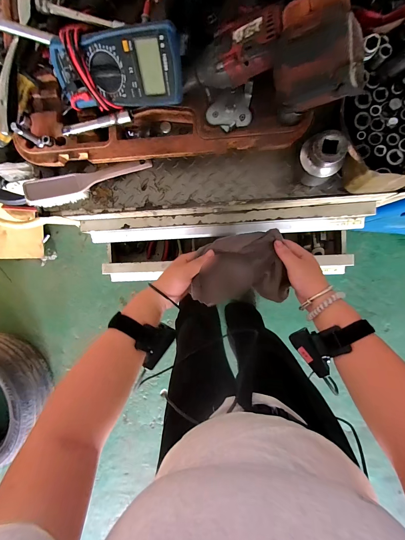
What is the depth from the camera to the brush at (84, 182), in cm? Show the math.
Edge pixels: (23, 191), (152, 166)
Real size parallel to the image plane ≈ 23.5 cm
Apparent size = √((152 − 23)² + (191 − 166)²) = 131 px
Focal length ≈ 250 px
Distance from the camera = focal length × real size / apparent size = 250 × 23.5 / 131 = 44.8 cm
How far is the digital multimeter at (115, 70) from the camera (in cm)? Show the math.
Edge pixels: (53, 70), (181, 62)
Real size parallel to the image plane ≈ 18.1 cm
Apparent size = √((181 − 53)² + (70 − 62)²) = 128 px
Distance from the camera = focal length × real size / apparent size = 250 × 18.1 / 128 = 35.4 cm
